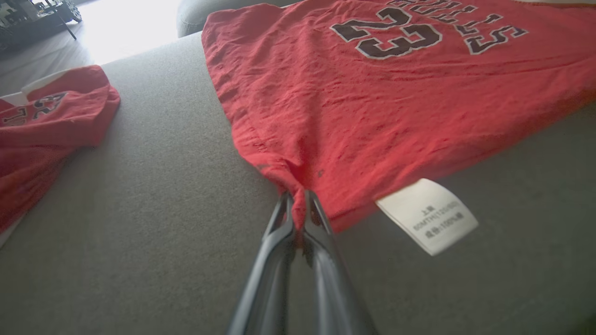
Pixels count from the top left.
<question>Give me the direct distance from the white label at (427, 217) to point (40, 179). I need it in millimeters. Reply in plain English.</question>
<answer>roughly 267mm</answer>
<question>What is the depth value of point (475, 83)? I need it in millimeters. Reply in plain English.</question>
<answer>About 166mm.</answer>
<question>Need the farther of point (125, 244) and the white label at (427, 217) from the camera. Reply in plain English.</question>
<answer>Point (125, 244) is more distant.</answer>
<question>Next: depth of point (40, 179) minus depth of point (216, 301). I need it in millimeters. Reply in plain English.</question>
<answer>Point (40, 179) is farther by 51mm.</answer>
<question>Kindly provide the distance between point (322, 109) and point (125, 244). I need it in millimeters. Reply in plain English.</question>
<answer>Close to 157mm.</answer>
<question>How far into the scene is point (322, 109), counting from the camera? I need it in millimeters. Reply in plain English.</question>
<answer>That's 165mm.</answer>
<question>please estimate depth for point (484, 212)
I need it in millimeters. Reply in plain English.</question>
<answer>Roughly 136mm.</answer>
